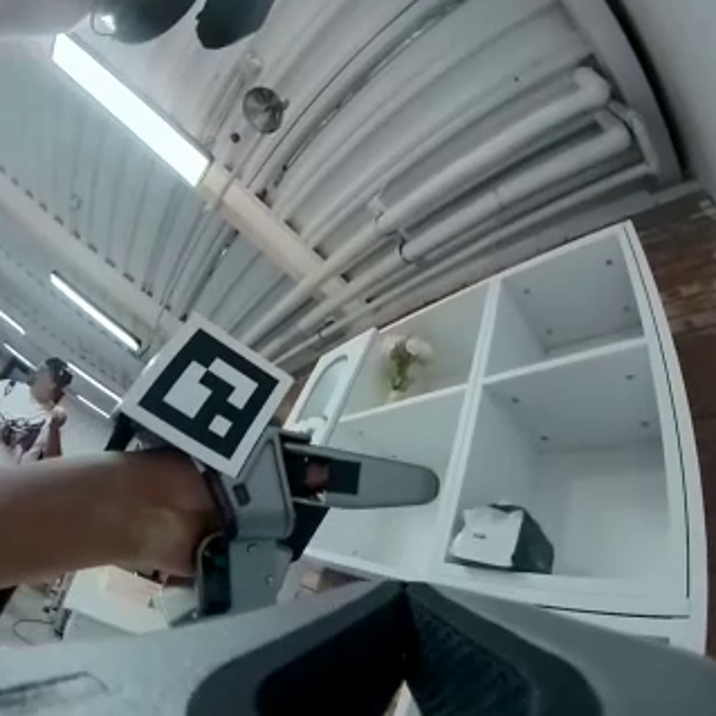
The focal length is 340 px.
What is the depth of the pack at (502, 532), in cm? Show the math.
Actual size: about 7.2 cm
Edges: (500, 568), (505, 505)
Size in the image = sqrt((505 - 500)^2 + (568 - 505)^2) = 63 px
Depth = focal length * actual size / size in the image = 340 * 7.2 / 63 = 38.9 cm
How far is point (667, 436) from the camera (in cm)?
31.5
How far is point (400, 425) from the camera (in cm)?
77.7
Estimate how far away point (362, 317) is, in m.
1.991
